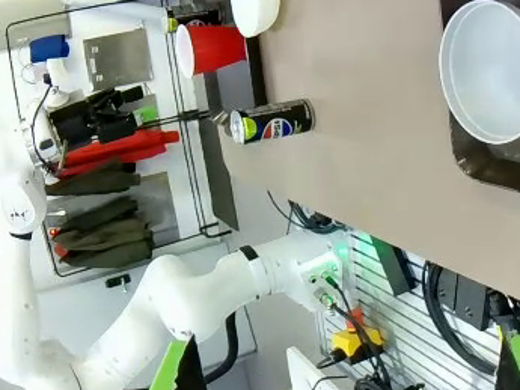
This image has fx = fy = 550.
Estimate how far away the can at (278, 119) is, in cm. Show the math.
True span ≈ 12.6 cm
Edges: (229, 129), (312, 114)
Span in the image = √((312 - 229)² + (129 - 114)²) = 84 px
Distance = focal length · true span / span in the image = 550 · 12.6 / 84 = 82.5 cm
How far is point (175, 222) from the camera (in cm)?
430.1
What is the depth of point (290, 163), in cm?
92.6
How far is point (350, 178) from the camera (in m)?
0.757
